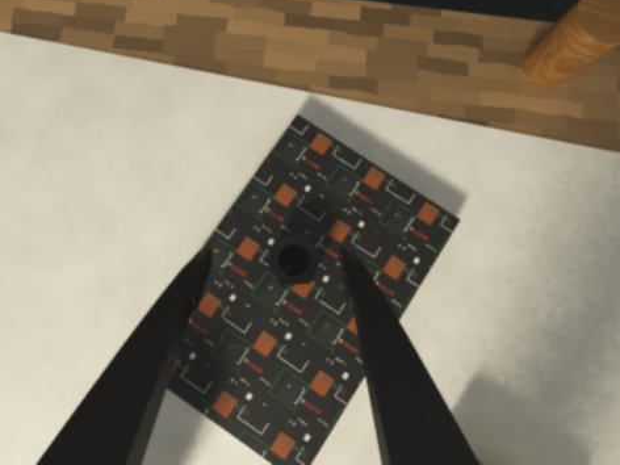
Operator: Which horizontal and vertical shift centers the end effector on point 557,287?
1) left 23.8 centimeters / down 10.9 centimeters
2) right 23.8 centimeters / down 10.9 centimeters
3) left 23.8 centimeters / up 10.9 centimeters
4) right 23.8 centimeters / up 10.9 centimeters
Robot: 2)
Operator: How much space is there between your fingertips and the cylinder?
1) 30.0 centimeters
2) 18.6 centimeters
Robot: 1)
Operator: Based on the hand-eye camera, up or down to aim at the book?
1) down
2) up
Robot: 1)
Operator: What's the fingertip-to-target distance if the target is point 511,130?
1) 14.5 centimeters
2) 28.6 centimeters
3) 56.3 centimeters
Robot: 2)
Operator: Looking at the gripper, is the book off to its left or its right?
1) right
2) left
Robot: 1)
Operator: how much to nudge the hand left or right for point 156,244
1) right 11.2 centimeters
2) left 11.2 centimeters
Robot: 2)
